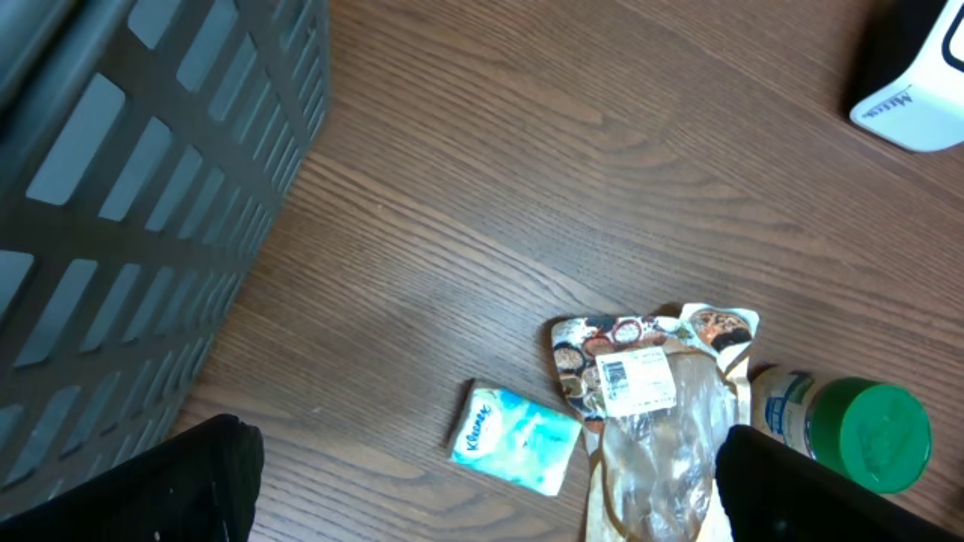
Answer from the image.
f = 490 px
Going straight to the green-lidded jar at <851, 420> from the glossy teal tissue pack at <514, 437>, does the wrist move toward the image's left or right side? Answer: Right.
Which side edge of the image is the glossy teal tissue pack at <514, 437> not nearer to than the green-lidded jar at <851, 420>, right or left? Answer: Right.
In which direction, right or left, would the grey basket at <166, 92> travel across the frame if it were taken away from the middle? Answer: Left.
